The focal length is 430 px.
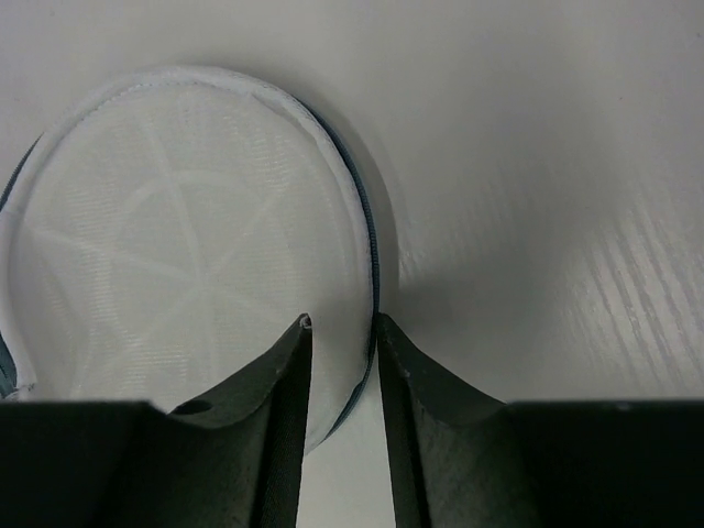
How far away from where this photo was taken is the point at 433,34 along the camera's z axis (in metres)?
0.135

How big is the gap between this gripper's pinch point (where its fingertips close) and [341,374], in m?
0.019

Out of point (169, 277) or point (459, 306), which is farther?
point (169, 277)

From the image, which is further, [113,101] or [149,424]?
[113,101]

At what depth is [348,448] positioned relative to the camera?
16.5 cm

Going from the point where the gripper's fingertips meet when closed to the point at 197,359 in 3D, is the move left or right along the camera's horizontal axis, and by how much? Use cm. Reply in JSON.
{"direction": "left", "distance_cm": 6.0}

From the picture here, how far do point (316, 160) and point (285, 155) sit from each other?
0.039 feet

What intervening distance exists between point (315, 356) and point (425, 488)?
0.316ft

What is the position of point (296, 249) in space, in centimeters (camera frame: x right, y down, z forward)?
(-1.9, -0.6, 15.3)

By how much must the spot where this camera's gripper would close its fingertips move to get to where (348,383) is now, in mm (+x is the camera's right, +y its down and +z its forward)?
(1, 21, 5)

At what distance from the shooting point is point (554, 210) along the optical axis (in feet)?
0.417

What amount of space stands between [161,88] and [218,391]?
129 millimetres

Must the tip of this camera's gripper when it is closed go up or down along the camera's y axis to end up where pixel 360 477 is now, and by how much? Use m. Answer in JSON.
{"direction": "down", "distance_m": 0.061}

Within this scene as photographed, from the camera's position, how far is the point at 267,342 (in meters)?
0.164

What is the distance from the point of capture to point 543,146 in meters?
0.126

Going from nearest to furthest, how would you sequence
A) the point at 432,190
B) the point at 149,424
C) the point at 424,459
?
the point at 149,424 → the point at 424,459 → the point at 432,190

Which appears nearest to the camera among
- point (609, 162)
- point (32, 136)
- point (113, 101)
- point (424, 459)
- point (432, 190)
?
point (424, 459)

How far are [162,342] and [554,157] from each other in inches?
6.32

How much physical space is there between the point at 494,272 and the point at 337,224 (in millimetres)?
53

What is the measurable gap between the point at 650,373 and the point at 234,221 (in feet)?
0.470

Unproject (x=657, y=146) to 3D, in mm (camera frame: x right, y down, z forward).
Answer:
(83, -32, 115)

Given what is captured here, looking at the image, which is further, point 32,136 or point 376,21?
point 32,136

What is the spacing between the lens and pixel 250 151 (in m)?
0.154

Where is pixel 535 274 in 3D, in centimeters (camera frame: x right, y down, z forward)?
(5.7, 0.3, 13.2)

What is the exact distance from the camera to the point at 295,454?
100 millimetres

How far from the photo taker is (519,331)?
135mm

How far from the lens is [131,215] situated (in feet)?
0.579
